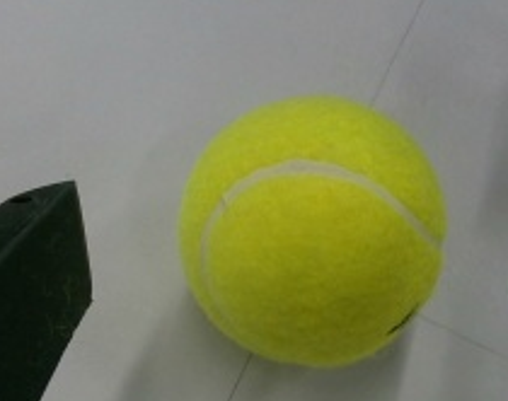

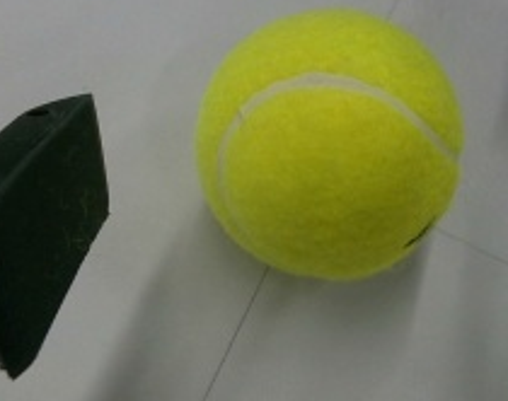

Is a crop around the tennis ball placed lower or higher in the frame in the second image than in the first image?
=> higher
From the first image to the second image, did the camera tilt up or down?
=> down
